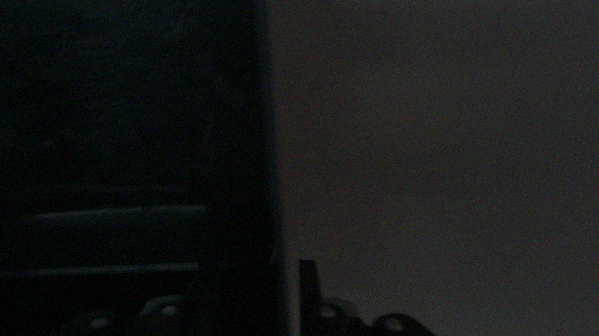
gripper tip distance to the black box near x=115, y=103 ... 0.145 m
